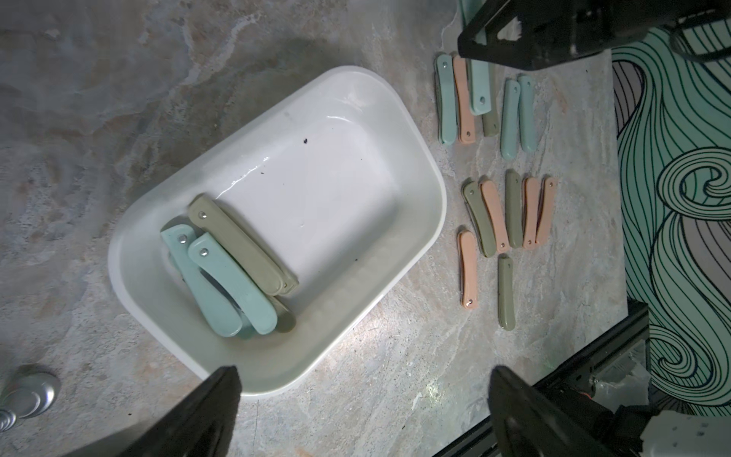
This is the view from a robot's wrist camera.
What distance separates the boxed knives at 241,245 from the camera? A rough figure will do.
roughly 220 mm

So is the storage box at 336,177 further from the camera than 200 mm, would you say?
yes

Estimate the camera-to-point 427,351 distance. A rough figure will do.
roughly 326 mm

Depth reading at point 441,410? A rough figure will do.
roughly 339 mm

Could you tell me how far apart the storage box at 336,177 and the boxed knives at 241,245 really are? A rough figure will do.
roughly 110 mm

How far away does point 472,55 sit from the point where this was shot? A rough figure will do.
roughly 225 mm

